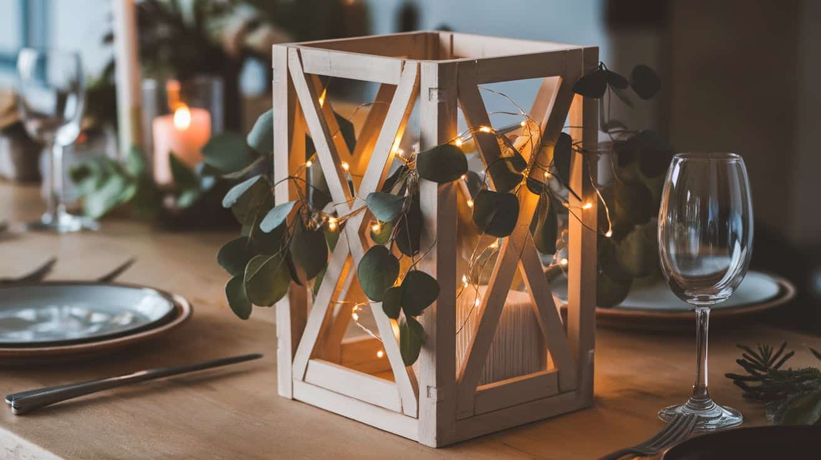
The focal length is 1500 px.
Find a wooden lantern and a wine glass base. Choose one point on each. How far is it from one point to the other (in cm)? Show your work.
Wooden lantern: at (326, 320), depth ≈ 116.0 cm
Wine glass base: at (705, 415), depth ≈ 111.3 cm
Difference across the image ≈ 29.1 cm
Depth difference = 116.0 - 111.3 = 4.7 cm
Total distance = sqrt(difference across the image^2 + depth difference^2) = sqrt(29.1^2 + 4.7^2) = 29.5 cm
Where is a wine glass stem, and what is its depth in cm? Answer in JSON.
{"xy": [701, 354], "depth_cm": 110.4}
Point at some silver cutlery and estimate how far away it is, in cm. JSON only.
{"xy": [109, 383], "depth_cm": 119.3}
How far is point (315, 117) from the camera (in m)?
1.130
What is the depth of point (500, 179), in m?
1.061
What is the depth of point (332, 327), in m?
1.177
